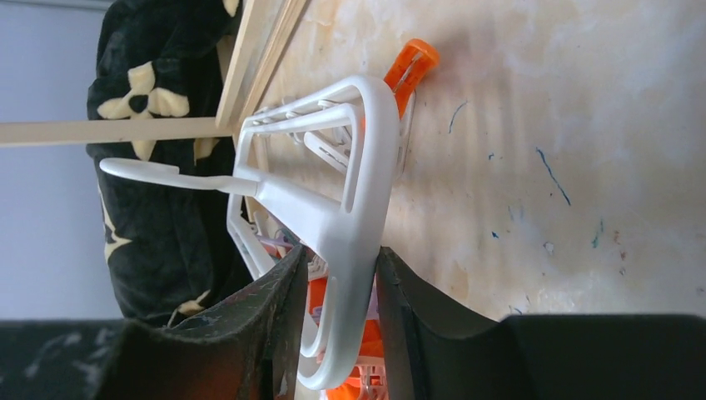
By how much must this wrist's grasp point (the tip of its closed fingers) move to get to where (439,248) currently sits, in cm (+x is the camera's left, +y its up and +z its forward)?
(-5.1, -0.5, 4.8)

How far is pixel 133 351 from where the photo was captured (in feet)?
0.107

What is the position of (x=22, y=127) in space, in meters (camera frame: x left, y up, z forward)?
(0.357, 0.080, 0.383)

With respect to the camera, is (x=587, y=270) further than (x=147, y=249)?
No

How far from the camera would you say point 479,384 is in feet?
0.148

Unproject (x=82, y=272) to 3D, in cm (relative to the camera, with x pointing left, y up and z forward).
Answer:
(52.4, -13.5, 68.9)

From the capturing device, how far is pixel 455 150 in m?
0.176

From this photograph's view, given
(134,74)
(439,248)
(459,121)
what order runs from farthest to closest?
(134,74), (439,248), (459,121)

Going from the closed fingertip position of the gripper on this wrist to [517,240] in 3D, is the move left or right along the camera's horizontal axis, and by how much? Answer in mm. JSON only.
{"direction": "right", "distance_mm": 74}

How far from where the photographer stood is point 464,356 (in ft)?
0.153

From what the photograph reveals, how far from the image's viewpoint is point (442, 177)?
0.187m

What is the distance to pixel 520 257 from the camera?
0.152 meters

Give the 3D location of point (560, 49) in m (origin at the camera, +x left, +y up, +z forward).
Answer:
(-0.073, 0.054, 0.125)

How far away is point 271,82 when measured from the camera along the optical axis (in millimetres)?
400

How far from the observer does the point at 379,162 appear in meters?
0.126

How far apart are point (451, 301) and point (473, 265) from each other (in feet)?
0.308

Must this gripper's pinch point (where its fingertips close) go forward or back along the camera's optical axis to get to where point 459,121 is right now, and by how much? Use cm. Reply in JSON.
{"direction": "forward", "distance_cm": 2.2}

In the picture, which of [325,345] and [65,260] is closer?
[325,345]

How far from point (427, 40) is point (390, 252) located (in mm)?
114

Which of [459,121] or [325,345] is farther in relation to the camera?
[459,121]

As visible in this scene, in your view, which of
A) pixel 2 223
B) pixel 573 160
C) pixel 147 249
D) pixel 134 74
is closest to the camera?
pixel 573 160

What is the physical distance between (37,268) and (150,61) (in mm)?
487

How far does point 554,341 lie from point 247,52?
1.167 feet

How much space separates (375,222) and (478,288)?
0.263ft

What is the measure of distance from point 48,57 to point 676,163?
903 mm

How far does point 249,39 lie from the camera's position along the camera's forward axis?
31.5cm

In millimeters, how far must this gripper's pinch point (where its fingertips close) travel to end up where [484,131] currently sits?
82
